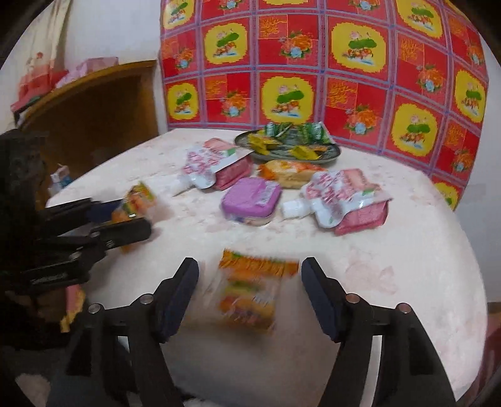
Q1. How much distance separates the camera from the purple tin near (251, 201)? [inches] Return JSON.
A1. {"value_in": 6.4}

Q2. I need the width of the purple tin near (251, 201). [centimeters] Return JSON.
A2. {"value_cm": 4.6}

